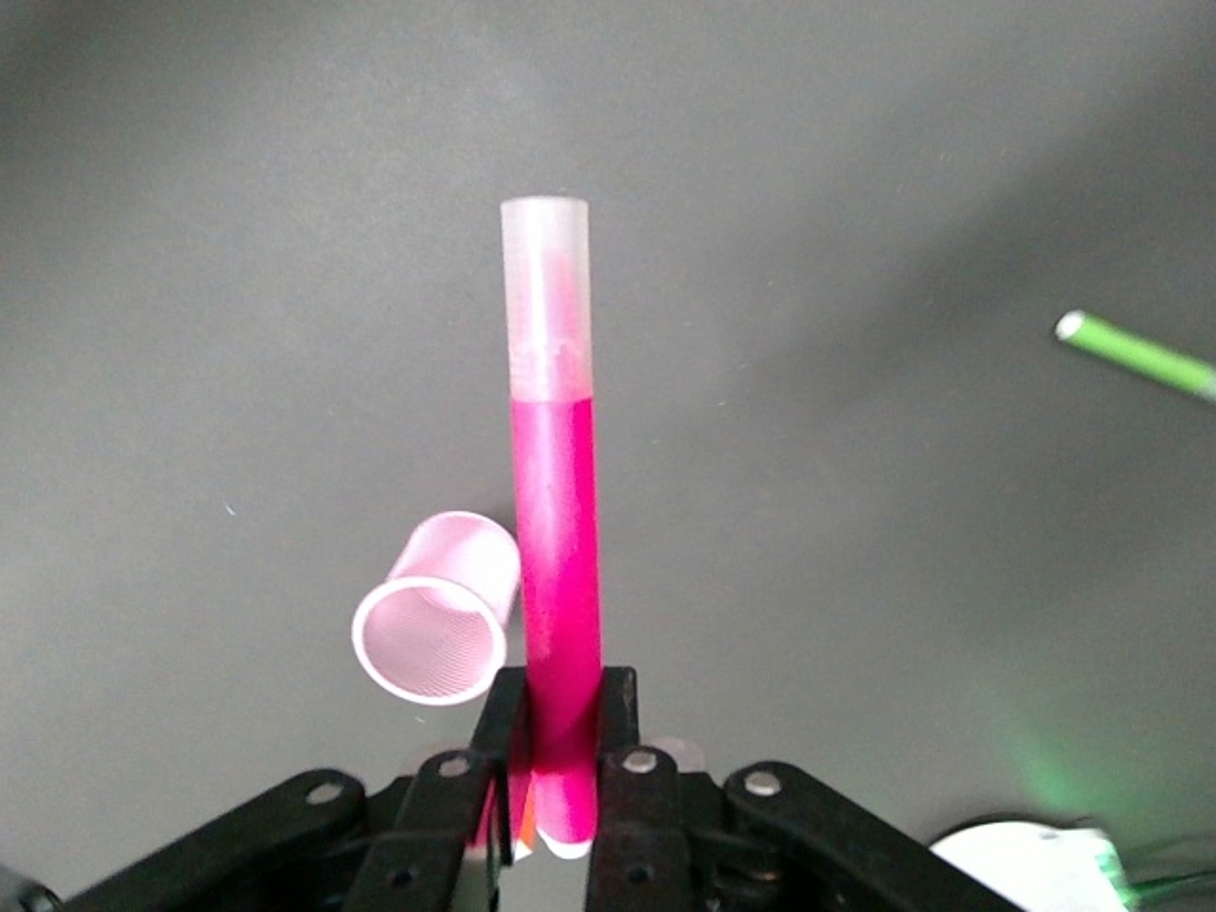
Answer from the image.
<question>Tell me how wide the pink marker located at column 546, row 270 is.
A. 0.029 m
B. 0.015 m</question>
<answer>B. 0.015 m</answer>
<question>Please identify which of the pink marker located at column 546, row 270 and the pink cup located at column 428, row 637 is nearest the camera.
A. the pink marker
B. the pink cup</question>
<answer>A. the pink marker</answer>
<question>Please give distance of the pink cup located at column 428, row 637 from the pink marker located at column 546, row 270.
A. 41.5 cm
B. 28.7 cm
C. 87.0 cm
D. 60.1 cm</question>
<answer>A. 41.5 cm</answer>
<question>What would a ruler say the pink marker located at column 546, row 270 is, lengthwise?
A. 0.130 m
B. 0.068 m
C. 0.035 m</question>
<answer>A. 0.130 m</answer>
